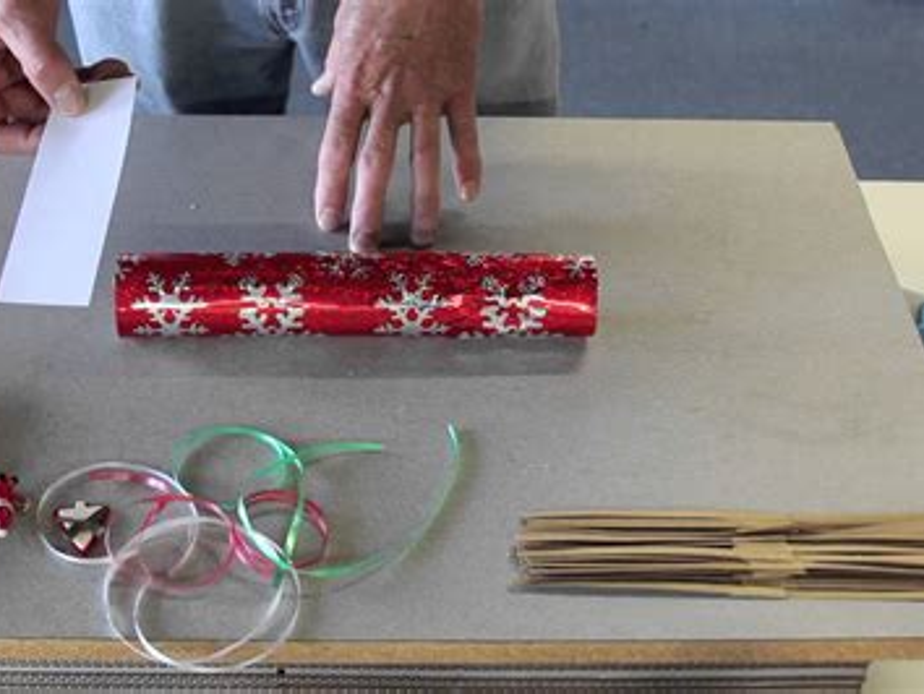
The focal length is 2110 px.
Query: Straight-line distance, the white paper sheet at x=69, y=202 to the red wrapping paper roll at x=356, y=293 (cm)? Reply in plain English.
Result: Going straight from the white paper sheet at x=69, y=202 to the red wrapping paper roll at x=356, y=293 covers 20.5 cm.
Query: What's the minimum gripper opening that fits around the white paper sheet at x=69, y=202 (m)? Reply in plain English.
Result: Side to side, the width of the white paper sheet at x=69, y=202 is about 0.060 m.
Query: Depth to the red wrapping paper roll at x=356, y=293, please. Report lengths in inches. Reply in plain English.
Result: Seen from the camera, the red wrapping paper roll at x=356, y=293 lies at a depth of 56.2 in.
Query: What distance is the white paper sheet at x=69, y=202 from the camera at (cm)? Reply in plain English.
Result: The range from the camera to the white paper sheet at x=69, y=202 is 143.4 cm.
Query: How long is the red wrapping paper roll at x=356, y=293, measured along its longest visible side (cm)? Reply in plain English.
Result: In real life, the red wrapping paper roll at x=356, y=293 is about 32.5 cm long.
